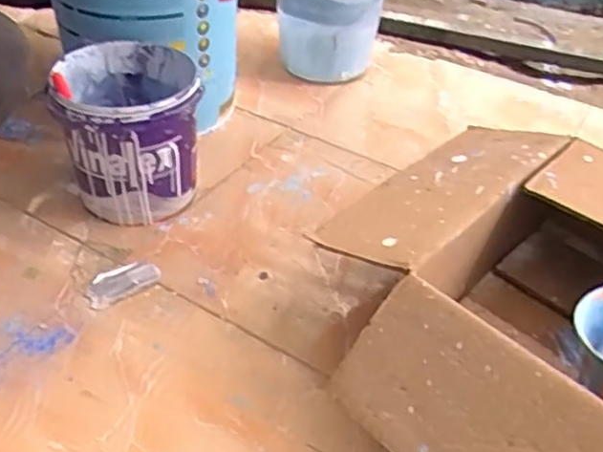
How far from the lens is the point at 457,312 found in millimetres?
614

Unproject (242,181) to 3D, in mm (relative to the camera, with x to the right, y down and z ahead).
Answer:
(-91, -69, 1031)

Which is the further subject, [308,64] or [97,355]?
[308,64]

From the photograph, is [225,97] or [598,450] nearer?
[598,450]

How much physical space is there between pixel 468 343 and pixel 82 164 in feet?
1.819

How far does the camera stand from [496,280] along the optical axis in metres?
0.860

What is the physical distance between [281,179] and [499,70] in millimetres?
587

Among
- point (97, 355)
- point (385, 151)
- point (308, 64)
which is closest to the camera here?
point (97, 355)

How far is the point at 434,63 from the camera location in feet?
4.486

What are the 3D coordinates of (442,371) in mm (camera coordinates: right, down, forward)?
(127, 130, 605)

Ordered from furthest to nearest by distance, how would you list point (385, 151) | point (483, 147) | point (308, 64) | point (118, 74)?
point (308, 64), point (385, 151), point (118, 74), point (483, 147)

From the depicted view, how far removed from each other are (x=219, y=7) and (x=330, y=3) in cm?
23.8

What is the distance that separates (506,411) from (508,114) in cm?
76.1

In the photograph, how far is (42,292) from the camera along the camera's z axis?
0.827 m

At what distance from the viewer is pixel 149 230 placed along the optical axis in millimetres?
930

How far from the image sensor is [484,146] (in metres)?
0.882

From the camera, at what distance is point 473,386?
590 mm

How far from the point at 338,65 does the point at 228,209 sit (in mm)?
429

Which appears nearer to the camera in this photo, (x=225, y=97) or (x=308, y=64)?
(x=225, y=97)

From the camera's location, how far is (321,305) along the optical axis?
85.6cm

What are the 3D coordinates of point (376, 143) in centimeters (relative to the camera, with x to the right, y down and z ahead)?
(12.6, -13.7, 112.7)

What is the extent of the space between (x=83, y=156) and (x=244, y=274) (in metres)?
0.260

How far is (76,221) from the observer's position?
944 mm
